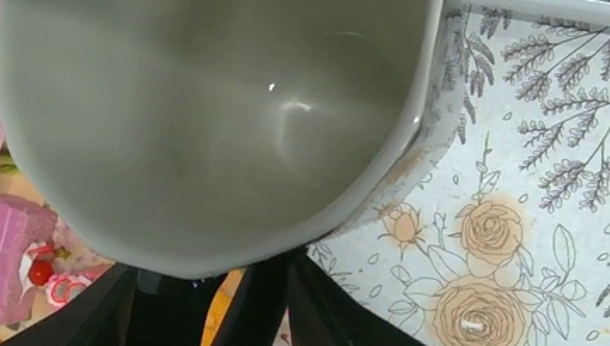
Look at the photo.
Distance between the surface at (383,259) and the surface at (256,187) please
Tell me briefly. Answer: distance from the surface at (383,259) to the surface at (256,187) is roughly 17.3 centimeters
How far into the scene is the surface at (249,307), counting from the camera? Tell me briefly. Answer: The surface at (249,307) has a depth from the camera of 12.6 centimeters.
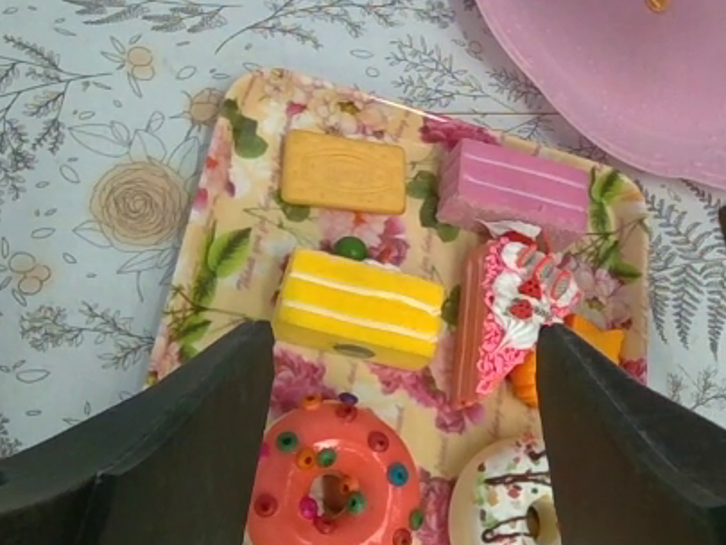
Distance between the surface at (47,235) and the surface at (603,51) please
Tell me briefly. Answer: distance from the surface at (47,235) to the surface at (603,51) is roughly 30.0 centimeters
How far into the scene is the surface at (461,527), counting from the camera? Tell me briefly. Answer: The surface at (461,527) has a depth from the camera of 29.8 centimeters.
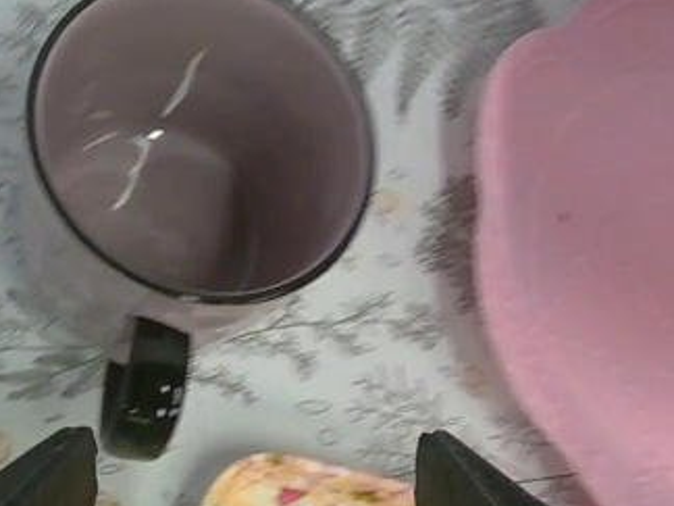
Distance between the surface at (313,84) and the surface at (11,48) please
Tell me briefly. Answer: distance from the surface at (313,84) to the surface at (11,48) is roughly 11.6 centimeters
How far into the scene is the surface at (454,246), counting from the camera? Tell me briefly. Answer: The surface at (454,246) has a depth from the camera of 34.3 centimeters.
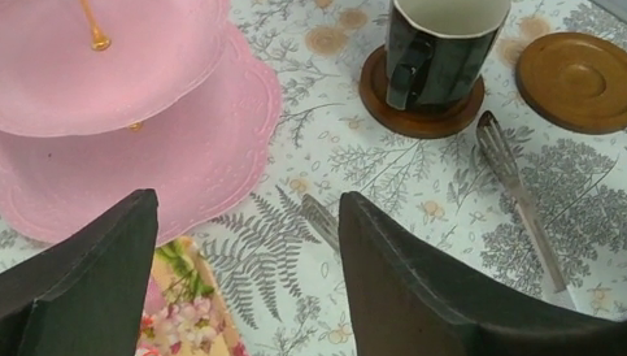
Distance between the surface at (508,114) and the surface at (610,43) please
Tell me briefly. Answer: distance from the surface at (508,114) to the surface at (610,43) is roughly 12.8 centimeters
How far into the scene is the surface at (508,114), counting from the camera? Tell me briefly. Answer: The surface at (508,114) has a depth from the camera of 50.5 centimeters.
